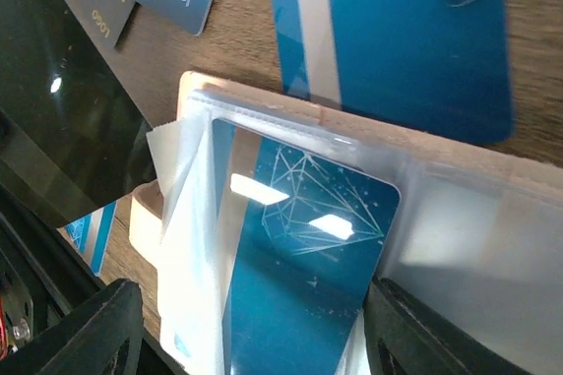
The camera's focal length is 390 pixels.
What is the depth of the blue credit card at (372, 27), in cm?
9.6
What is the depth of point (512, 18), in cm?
7.2
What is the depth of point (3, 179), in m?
0.127
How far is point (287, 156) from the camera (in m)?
0.098
